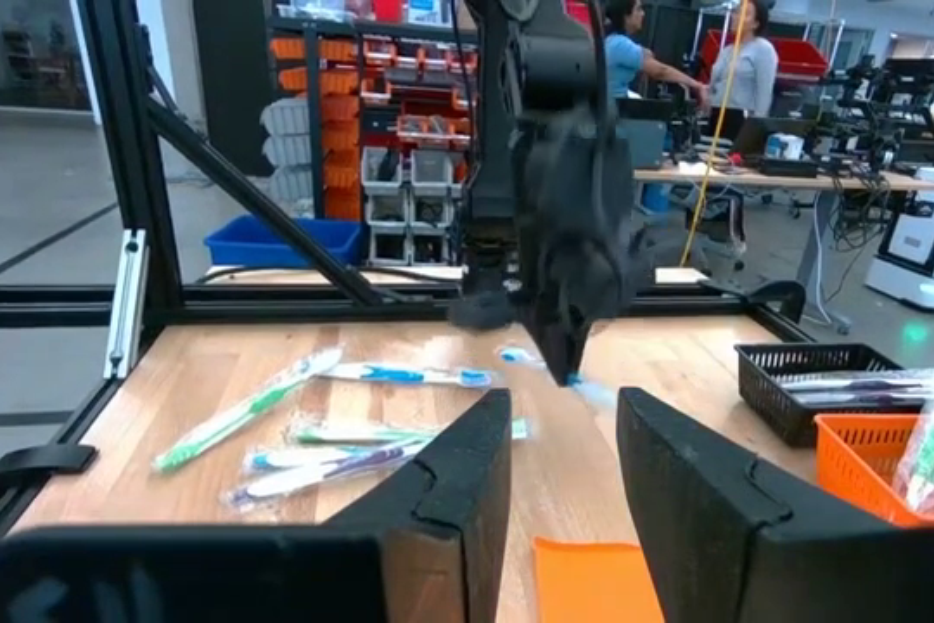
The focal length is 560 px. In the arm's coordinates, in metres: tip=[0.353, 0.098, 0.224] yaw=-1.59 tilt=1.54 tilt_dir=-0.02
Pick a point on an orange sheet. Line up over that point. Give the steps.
Orange sheet: pixel (595, 589)
Going straight down, the gripper lands: below the picture
Offset right in the picture ≈ 0.049 m
Offset up in the picture ≈ 0.156 m
Picture right, in the arm's axes = (cos(yaw), sin(yaw)) = (cos(-1.59), sin(-1.59)) = (-0.019, -1.000)
Picture up, in the arm's axes = (-sin(yaw), cos(yaw)) = (1.000, -0.019)
Move = offset right · picture right + offset up · picture up = 0.049 · (-0.019, -1.000) + 0.156 · (1.000, -0.019) = (0.155, -0.052) m
Target = tip + move = (0.353, 0.098) + (0.155, -0.052) = (0.508, 0.046) m
Distance to move = √(0.155² + (-0.052)²) = 0.163 m
Already lined up (within 0.02 m)? 0.163 ≥ 0.02, so no
